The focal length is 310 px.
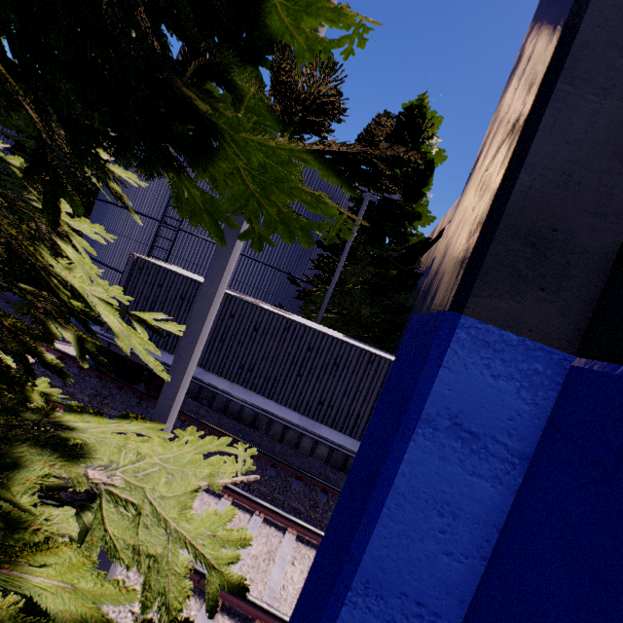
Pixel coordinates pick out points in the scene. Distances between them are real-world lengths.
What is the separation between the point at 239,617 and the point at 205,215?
5773 millimetres

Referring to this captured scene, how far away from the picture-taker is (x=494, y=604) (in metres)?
1.15

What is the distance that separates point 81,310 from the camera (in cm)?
365

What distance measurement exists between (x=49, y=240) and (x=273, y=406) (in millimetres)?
6827

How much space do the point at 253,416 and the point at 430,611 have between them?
808 centimetres

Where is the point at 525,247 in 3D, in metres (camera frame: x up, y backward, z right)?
(0.26, -1.28, 0.88)

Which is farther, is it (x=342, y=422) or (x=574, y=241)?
(x=342, y=422)

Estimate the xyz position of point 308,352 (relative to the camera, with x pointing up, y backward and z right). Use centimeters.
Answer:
(-117, -878, -10)

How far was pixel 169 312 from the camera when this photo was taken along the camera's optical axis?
952 centimetres

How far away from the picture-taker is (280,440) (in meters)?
8.73

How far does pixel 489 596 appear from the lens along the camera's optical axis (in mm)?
1187

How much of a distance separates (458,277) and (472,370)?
1.35 feet

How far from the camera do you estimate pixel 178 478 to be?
2336 mm

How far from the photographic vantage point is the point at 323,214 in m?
2.01

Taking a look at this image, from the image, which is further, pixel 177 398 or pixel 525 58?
pixel 177 398

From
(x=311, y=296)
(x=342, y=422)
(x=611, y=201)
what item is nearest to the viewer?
(x=611, y=201)

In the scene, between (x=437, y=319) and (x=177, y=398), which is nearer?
(x=437, y=319)

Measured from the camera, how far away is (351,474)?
2.12 metres

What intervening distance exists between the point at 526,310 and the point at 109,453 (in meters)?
2.72

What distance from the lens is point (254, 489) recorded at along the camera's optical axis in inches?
307

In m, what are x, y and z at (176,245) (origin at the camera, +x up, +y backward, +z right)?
(3.24, -15.34, -6.64)

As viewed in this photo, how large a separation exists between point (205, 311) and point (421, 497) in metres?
2.52

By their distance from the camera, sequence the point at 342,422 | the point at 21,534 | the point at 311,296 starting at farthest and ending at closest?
the point at 311,296, the point at 342,422, the point at 21,534
